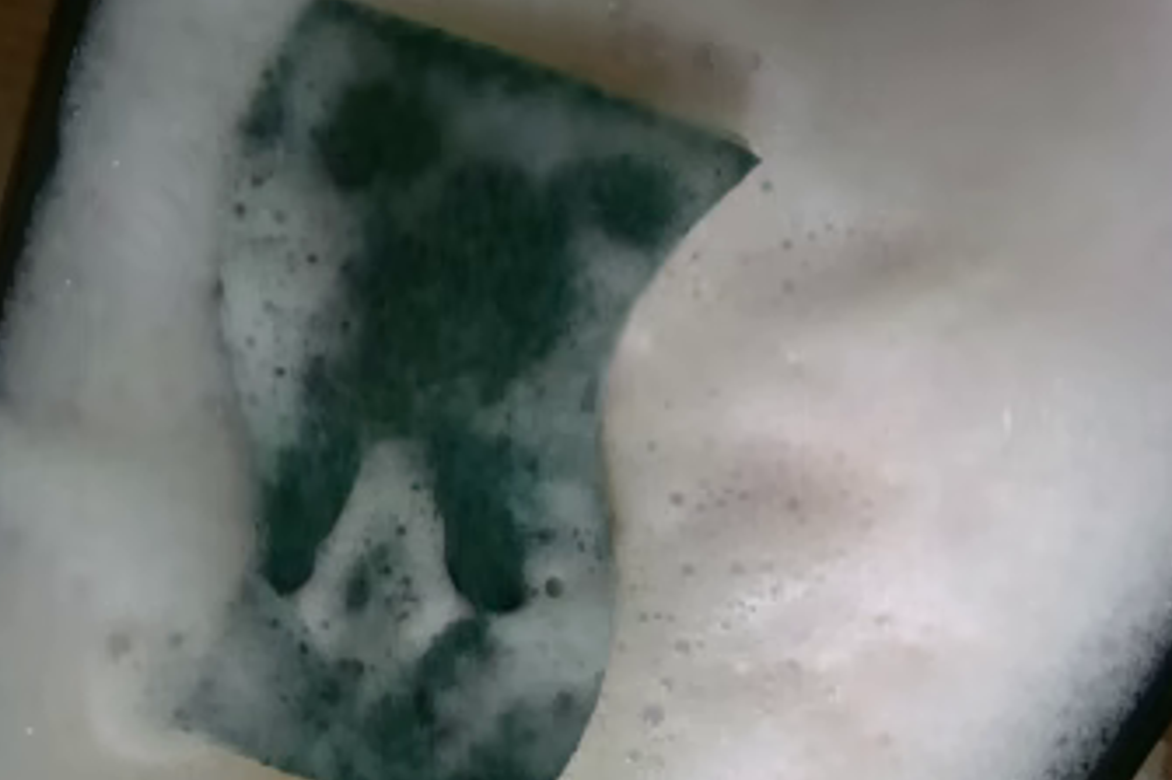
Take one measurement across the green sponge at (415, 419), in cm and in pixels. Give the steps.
Real span ≈ 12.5 cm
Edge pixels: (310, 778), (522, 60)
Span in pixels = √((522 − 310)² + (778 − 60)²) = 749 px
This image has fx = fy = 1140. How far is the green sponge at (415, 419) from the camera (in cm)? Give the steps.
Distance from the camera = focal length × real span ÷ span in pixels = 1140 × 12.5 ÷ 749 = 19.0 cm
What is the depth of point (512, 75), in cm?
16.9
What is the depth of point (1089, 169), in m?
0.165
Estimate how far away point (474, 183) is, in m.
0.174
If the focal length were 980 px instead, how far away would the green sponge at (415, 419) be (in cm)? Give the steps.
Distance from the camera = focal length × real span ÷ span in pixels = 980 × 12.5 ÷ 749 = 16.4 cm
